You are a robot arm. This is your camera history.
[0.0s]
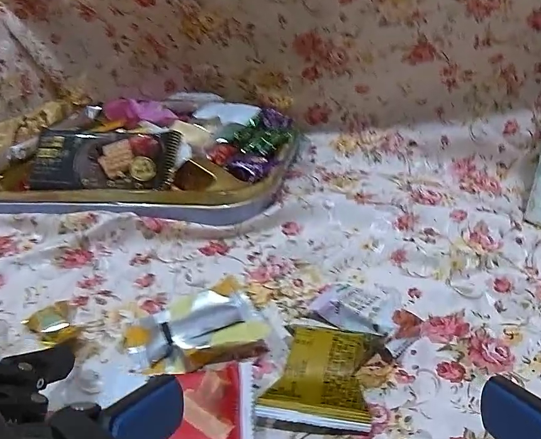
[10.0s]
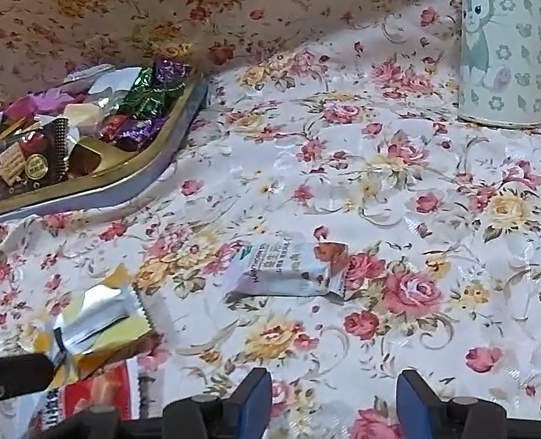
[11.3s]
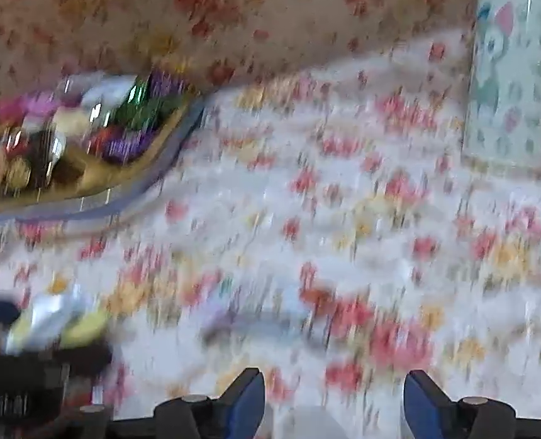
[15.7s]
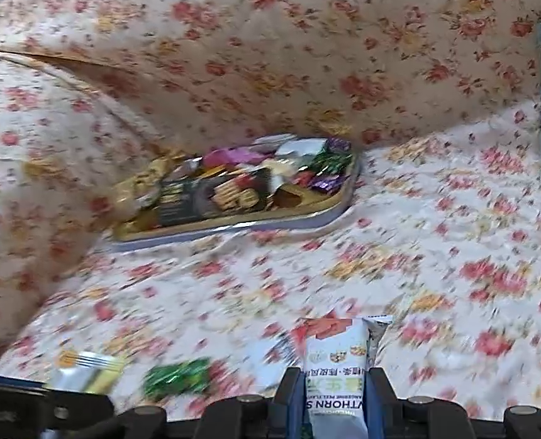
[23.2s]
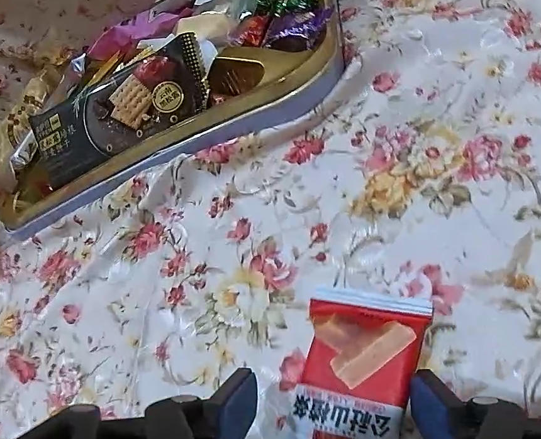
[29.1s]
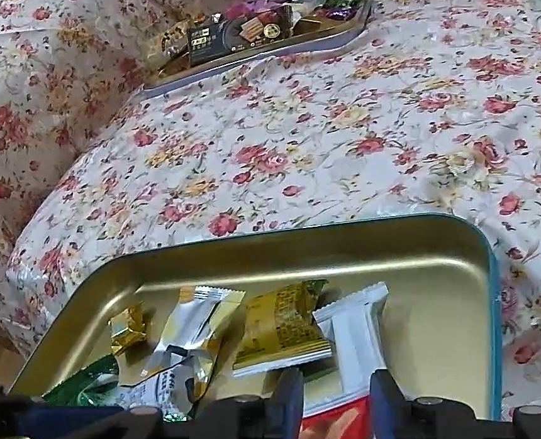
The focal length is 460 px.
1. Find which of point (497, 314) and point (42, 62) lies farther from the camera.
point (42, 62)
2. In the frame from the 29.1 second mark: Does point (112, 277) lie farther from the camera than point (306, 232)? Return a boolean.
true
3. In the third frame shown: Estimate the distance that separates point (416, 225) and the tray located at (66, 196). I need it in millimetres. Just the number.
219
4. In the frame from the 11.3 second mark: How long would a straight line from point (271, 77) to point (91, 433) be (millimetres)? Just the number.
392
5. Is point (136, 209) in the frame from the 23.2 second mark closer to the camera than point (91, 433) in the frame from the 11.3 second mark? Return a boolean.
false
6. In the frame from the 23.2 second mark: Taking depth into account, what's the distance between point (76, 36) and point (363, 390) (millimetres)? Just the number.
436
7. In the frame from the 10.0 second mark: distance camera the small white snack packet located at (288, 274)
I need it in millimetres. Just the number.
225
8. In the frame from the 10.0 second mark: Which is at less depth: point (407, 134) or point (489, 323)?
point (489, 323)
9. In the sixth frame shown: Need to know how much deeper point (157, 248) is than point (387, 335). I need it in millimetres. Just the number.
111
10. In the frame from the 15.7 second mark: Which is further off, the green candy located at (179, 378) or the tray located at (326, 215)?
tray
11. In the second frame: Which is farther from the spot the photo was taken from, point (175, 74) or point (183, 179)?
point (175, 74)
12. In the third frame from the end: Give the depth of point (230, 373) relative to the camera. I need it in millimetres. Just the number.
345
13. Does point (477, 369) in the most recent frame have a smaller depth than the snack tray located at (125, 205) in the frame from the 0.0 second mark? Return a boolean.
true
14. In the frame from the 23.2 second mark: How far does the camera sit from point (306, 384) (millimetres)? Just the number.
163
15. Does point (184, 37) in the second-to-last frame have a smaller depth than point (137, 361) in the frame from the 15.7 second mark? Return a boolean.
true
